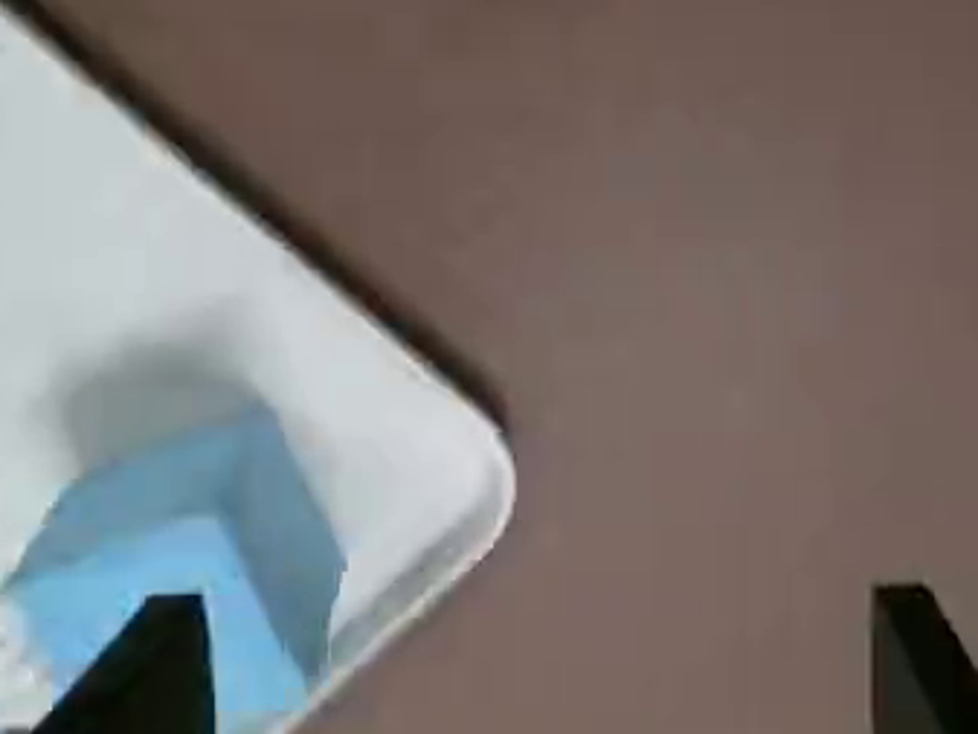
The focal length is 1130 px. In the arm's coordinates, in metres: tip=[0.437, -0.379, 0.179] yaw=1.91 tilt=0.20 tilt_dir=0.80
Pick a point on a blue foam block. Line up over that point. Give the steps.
Blue foam block: at (192, 567)
Spot straight below the gripper: (529, 223)
Error right in the picture: about -0.087 m
Error up in the picture: about -0.069 m
Picture right, in the arm's axes = (cos(yaw), sin(yaw)) = (cos(1.91), sin(1.91)) = (-0.333, 0.943)
Picture up, in the arm's axes = (-sin(yaw), cos(yaw)) = (-0.943, -0.333)
Move = error right * picture right + error up * picture up = -0.087 * (-0.333, 0.943) + (-0.069) * (-0.943, -0.333) = (0.094, -0.059) m
New position = tip + move = (0.437, -0.379) + (0.094, -0.059) = (0.531, -0.438) m
Distance to move = sqrt(0.094^2 + (-0.059)^2) = 0.111 m
Lined up to begin with (within 0.02 m)? 0.111 >= 0.02, so no
